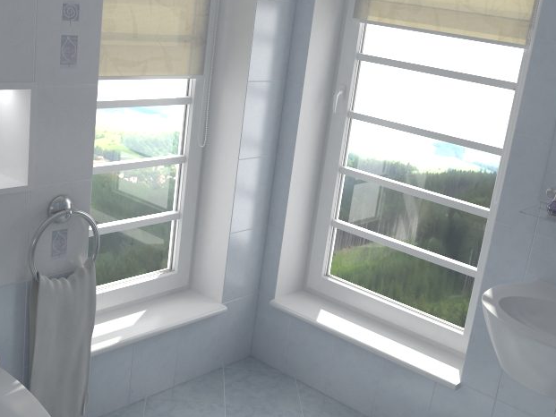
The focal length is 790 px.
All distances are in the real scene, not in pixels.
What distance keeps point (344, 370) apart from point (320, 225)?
0.67 m

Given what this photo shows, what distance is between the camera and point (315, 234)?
373 centimetres

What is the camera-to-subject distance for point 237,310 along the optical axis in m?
3.66

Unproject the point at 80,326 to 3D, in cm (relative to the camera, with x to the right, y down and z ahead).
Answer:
(-71, 42, 284)

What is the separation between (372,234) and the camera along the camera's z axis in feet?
11.6

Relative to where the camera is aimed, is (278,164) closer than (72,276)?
No

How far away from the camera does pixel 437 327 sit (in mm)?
3371

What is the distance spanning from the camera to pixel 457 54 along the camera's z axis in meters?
3.17

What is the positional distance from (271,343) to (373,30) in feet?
4.91

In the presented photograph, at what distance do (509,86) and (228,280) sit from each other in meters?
1.45

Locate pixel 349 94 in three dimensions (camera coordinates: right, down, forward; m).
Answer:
(0.31, -0.50, 3.50)

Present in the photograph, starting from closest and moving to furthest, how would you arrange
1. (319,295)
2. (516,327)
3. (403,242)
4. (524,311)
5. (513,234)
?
(516,327), (524,311), (513,234), (403,242), (319,295)

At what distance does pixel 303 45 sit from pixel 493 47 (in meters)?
0.79

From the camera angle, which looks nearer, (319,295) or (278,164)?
(278,164)

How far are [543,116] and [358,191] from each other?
1.00 m

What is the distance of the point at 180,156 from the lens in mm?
3389

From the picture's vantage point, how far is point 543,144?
2777 millimetres

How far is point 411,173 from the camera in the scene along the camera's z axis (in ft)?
11.1

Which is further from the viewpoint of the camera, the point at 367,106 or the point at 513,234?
the point at 367,106

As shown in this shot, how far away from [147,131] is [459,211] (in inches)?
51.6

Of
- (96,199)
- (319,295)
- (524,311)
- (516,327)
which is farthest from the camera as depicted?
(319,295)

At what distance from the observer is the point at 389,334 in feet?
11.4

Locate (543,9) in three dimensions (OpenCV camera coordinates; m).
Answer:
(0.90, -0.68, 2.72)
